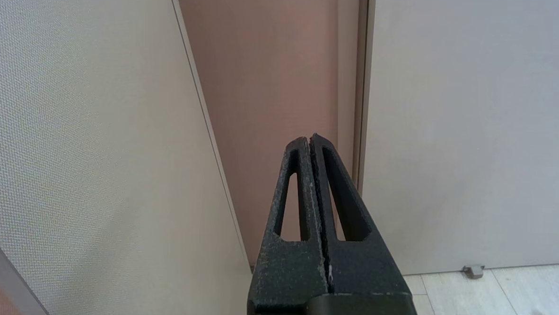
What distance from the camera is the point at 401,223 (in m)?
0.752

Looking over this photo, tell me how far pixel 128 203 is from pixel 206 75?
0.390 metres

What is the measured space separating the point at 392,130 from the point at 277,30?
0.962ft

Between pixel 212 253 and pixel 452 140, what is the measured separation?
511 millimetres

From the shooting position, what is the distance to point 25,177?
0.632 feet

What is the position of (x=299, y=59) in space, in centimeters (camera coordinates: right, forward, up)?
(3.9, 59.2, 18.8)

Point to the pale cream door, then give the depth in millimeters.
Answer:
[474, 128], 591 millimeters

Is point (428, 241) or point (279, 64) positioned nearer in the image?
point (279, 64)

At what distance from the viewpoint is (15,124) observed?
7.43 inches

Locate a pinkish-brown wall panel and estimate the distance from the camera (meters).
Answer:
(266, 81), 0.622 meters

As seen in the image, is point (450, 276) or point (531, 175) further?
point (450, 276)

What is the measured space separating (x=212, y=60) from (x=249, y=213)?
0.418m

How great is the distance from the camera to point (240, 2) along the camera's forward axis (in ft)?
1.780

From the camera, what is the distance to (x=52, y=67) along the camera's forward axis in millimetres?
220

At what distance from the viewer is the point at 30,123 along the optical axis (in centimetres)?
19.9

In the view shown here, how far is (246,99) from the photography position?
0.650m

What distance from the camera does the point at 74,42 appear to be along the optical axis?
0.797 ft

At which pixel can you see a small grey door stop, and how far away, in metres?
[474,271], 0.813 metres

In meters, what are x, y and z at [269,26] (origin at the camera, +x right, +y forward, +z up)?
(-0.018, 0.562, 0.240)

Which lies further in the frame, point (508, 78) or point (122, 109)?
point (508, 78)
